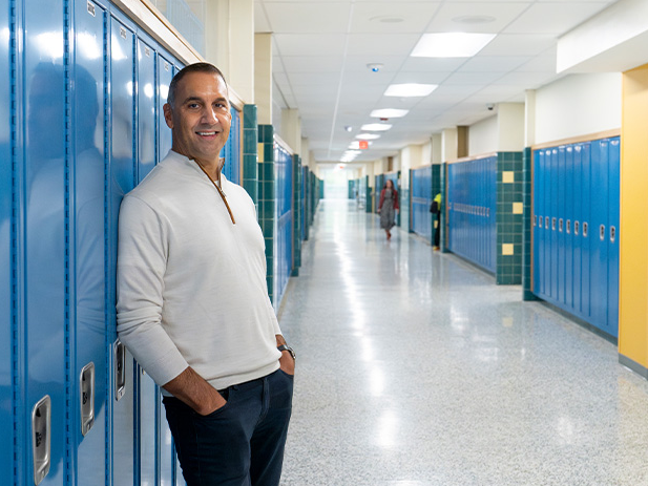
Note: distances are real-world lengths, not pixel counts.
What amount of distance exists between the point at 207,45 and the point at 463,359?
3.06 meters

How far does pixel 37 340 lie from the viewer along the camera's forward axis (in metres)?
1.28

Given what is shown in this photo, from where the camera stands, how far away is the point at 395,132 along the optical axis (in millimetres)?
16597

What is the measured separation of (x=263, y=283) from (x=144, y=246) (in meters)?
0.40

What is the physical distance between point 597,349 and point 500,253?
4345mm

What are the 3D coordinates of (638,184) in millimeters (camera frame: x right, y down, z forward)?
(2292, -429, 5422)

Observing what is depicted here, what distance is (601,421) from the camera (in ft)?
14.1

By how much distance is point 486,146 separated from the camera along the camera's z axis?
13.4 m

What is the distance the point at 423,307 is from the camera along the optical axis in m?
8.32

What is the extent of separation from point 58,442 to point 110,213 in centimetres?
55

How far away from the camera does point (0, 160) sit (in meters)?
1.11

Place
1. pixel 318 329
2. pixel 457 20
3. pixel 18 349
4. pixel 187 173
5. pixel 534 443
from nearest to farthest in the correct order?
pixel 18 349, pixel 187 173, pixel 534 443, pixel 457 20, pixel 318 329

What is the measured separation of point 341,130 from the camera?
55.3ft

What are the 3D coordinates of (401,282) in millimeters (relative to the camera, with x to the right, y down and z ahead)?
(1083, 556, 10316)

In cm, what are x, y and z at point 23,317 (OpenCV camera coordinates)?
(-49, 12, 121)

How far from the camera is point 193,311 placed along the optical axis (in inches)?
66.8

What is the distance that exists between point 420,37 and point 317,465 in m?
4.13

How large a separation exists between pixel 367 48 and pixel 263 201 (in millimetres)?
1742

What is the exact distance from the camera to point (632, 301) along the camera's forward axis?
5.58 m

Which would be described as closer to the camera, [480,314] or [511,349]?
[511,349]

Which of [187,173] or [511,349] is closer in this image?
[187,173]

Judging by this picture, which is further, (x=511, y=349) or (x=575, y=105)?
(x=575, y=105)

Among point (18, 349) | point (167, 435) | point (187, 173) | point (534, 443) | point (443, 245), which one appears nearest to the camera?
point (18, 349)
